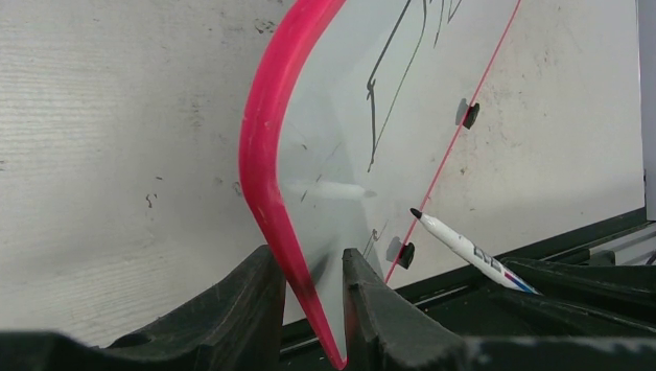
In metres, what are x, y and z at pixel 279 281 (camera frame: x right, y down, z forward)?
(-0.014, 0.028, 0.131)

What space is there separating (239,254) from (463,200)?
24.7cm

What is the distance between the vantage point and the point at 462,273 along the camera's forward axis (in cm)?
46.3

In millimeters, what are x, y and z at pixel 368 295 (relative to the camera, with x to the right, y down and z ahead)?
(9, 24, 97)

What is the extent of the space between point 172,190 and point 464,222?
29.5 cm

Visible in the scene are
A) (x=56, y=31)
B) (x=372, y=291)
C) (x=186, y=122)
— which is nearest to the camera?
(x=372, y=291)

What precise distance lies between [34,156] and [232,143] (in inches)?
4.74

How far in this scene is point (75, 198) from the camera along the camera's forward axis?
0.266 meters

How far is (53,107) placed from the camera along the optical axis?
261 mm

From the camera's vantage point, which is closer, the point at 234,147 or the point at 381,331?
the point at 381,331

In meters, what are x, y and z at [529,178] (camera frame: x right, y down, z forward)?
(0.236, -0.008, 0.530)

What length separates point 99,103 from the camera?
0.274m

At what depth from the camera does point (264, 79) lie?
8.3 centimetres

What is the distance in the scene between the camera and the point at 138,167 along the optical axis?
11.28 inches

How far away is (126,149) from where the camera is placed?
0.283 meters

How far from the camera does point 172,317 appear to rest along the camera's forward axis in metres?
0.086

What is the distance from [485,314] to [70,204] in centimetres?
40.5

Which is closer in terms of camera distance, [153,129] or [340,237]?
[340,237]

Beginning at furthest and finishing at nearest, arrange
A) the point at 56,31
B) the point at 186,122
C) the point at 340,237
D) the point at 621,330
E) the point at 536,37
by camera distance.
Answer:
the point at 536,37 → the point at 186,122 → the point at 56,31 → the point at 621,330 → the point at 340,237

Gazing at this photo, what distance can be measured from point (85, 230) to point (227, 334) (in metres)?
0.232

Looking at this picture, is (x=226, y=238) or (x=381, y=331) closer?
(x=381, y=331)

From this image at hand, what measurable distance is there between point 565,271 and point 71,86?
0.305 metres

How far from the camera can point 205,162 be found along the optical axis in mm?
311
